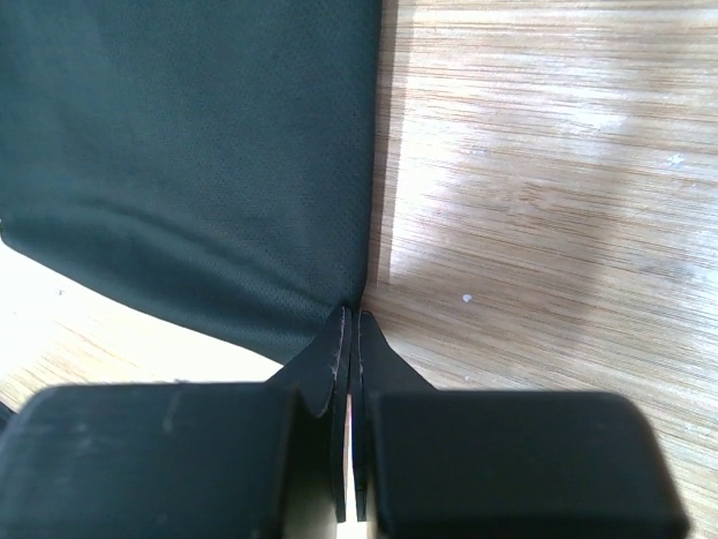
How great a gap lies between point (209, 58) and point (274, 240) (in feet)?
0.206

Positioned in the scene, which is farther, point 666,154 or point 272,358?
point 272,358

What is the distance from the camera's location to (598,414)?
34 mm

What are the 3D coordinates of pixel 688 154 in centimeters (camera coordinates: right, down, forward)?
(6.9, -2.4, 9.3)

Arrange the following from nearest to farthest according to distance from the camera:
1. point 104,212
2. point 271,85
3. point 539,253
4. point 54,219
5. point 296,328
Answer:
1. point 539,253
2. point 271,85
3. point 296,328
4. point 104,212
5. point 54,219

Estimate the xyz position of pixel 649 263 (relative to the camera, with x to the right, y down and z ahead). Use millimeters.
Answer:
(67, -1, 103)

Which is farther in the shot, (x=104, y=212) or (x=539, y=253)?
(x=104, y=212)

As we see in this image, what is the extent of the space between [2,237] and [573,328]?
0.299 m

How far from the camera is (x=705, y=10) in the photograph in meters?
0.085

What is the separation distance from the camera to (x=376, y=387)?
8.4 cm

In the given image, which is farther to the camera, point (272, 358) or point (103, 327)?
point (103, 327)

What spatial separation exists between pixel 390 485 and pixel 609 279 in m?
0.097

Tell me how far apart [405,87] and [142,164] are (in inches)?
4.54

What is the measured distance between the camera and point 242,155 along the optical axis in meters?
0.152

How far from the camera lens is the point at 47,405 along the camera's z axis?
3.4cm

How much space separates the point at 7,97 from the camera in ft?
0.696

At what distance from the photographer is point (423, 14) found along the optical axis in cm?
11.1

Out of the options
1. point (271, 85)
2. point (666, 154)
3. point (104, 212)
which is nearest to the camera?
point (666, 154)

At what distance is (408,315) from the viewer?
0.465 ft

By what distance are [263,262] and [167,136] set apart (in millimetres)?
59

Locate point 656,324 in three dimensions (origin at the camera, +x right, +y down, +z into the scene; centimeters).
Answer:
(7.1, 1.3, 10.6)

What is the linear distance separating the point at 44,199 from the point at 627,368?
259mm

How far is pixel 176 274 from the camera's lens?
0.189 metres
